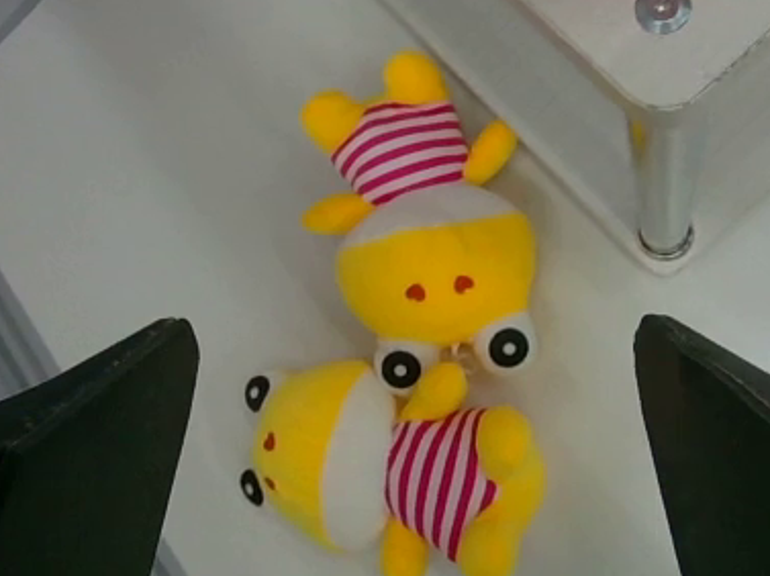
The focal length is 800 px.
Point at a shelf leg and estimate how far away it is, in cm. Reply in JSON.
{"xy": [666, 148], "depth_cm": 25.5}
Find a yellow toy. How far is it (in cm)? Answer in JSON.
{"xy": [440, 474], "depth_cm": 44.5}
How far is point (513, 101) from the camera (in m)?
0.48
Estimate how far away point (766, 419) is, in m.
0.09
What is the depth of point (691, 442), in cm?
11.8
